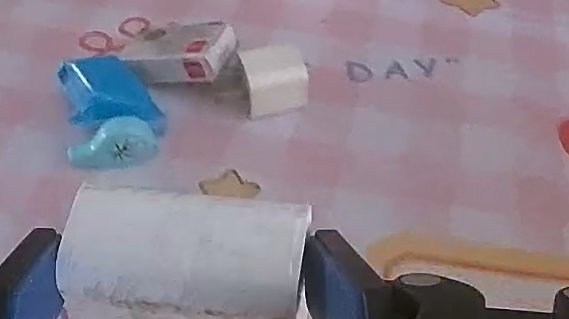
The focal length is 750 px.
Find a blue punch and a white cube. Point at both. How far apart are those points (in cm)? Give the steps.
Blue punch: at (111, 148), depth ≈ 34.2 cm
White cube: at (274, 80), depth ≈ 35.3 cm
Offset in the image plane ≈ 8.2 cm
Depth offset = 35.3 - 34.2 = 1.1 cm
Distance = √(offset in the image plane² + depth offset²) = √(8.2² + 1.1²) = 8.3 cm
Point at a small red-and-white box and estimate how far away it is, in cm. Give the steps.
Position in the image: (192, 53)
Opposite edges: (120, 59), (236, 50)
Apparent span = √((236 - 120)² + (59 - 50)²) = 116 px
True span ≈ 5.9 cm
Distance = focal length × true span / apparent span = 750 × 5.9 / 116 = 38.1 cm
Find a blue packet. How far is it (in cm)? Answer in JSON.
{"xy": [106, 93], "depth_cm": 35.4}
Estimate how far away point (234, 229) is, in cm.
12.5
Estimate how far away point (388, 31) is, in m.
0.410
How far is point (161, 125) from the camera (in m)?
0.362
